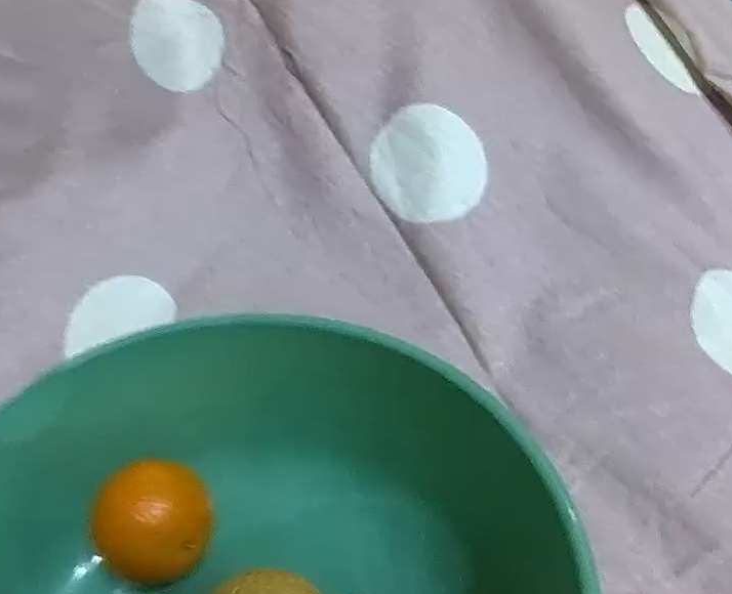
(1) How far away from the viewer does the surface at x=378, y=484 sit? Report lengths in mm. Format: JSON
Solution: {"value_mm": 223}
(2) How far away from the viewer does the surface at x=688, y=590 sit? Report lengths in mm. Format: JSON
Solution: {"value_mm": 214}
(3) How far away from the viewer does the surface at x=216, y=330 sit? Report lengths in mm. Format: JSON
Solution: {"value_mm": 210}
